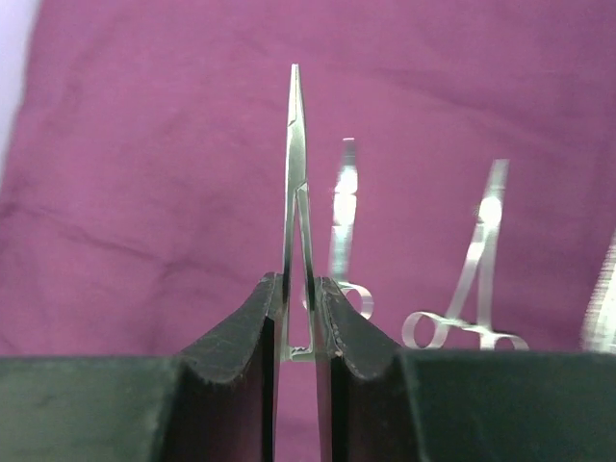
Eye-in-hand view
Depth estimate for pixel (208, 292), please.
369 mm
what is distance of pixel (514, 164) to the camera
270 mm
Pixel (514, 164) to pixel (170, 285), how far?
301 mm
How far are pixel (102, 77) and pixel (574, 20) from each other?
426 mm
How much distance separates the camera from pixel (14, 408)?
31 mm
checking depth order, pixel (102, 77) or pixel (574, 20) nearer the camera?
pixel (574, 20)
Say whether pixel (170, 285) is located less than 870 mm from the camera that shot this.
yes
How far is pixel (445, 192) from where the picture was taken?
288 mm
